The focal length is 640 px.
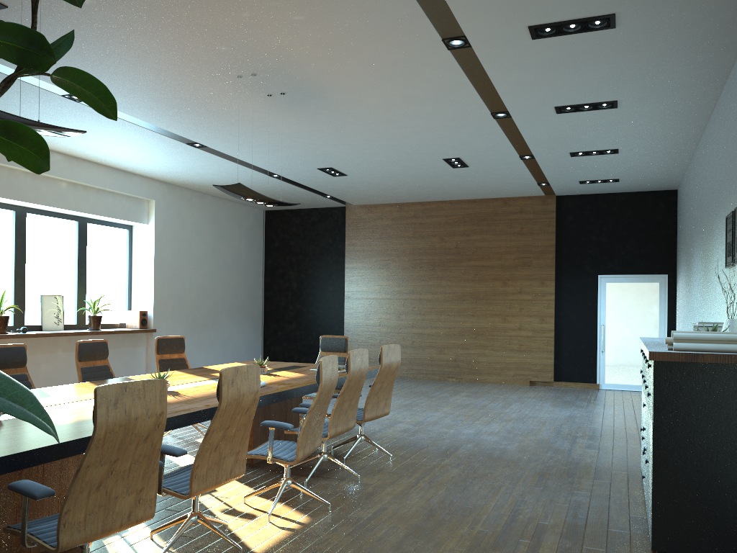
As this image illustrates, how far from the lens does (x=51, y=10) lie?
487cm

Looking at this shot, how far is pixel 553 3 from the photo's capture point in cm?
465

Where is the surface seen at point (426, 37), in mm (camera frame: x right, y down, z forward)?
(479, -2216, 5271)

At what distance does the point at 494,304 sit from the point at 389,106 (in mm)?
6475

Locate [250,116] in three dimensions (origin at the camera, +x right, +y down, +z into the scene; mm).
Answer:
(-1394, -2233, 7509)

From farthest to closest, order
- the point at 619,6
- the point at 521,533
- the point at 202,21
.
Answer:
1. the point at 202,21
2. the point at 619,6
3. the point at 521,533

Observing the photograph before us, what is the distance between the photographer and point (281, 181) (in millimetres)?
11402

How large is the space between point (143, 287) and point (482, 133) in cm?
669

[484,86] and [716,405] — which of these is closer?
[716,405]

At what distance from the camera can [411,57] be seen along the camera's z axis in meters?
5.68

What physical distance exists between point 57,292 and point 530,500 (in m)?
8.20

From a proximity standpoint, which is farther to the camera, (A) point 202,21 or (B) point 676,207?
(B) point 676,207

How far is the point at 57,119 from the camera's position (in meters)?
7.73

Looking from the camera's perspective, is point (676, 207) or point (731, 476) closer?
point (731, 476)

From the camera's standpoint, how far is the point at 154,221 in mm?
11375

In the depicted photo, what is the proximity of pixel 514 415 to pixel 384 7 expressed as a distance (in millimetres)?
5917

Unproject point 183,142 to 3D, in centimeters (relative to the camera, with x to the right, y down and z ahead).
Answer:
(-255, -225, 876)

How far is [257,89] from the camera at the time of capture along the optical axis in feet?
21.6

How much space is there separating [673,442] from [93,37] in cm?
538

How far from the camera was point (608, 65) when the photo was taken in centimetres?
582

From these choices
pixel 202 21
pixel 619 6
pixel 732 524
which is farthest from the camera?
pixel 202 21

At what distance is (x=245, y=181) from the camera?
11451 mm

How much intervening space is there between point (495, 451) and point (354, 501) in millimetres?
2270
